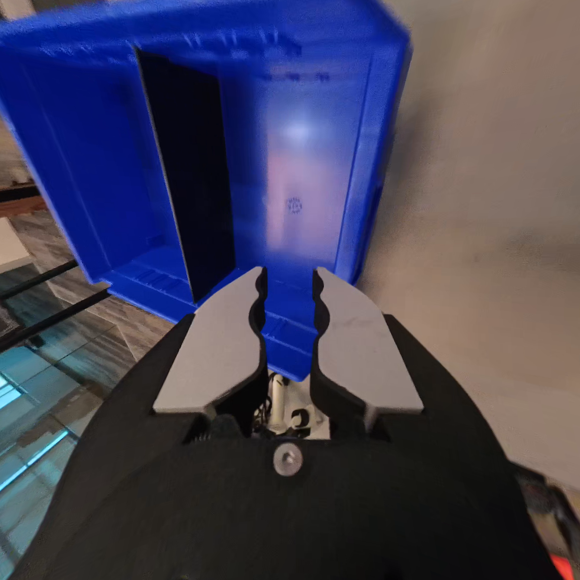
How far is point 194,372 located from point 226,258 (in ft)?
0.736

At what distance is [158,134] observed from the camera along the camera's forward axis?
6.67 inches

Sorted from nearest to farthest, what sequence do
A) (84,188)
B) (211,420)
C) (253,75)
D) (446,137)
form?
(211,420), (446,137), (253,75), (84,188)

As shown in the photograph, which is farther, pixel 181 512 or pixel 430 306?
pixel 430 306

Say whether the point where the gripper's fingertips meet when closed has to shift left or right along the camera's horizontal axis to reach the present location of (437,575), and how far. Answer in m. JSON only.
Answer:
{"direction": "right", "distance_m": 0.022}

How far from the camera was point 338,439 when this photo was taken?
53 mm

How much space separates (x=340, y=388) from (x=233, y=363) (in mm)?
32

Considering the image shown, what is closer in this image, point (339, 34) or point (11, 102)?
point (339, 34)

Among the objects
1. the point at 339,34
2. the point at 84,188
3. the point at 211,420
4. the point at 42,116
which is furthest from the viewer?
the point at 84,188

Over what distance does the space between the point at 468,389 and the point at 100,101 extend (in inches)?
18.42

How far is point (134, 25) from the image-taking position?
0.402 feet

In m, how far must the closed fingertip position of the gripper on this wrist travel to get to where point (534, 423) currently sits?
0.284

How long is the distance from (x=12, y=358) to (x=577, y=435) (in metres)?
6.328

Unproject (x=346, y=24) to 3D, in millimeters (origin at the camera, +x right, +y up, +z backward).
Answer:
(23, 110, -101)

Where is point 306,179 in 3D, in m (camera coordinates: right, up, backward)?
(0.014, 0.097, -0.213)

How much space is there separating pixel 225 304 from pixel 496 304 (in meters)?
0.214

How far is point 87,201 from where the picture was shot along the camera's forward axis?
260 millimetres

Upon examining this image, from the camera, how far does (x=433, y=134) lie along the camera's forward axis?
6.34 inches

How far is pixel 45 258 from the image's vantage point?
277.6 cm

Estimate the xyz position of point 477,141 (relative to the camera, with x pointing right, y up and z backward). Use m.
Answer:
(0.118, 0.094, -0.153)

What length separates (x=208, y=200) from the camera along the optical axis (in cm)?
23.0

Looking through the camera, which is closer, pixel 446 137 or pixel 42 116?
pixel 446 137

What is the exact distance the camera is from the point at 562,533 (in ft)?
1.019

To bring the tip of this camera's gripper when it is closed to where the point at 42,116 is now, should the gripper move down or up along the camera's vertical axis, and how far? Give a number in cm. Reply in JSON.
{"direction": "up", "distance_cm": 14.1}

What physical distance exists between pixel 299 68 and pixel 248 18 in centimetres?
7.5

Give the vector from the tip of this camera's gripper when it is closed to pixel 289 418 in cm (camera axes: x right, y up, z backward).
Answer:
(0.0, -30.1, -40.7)

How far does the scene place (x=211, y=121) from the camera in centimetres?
20.7
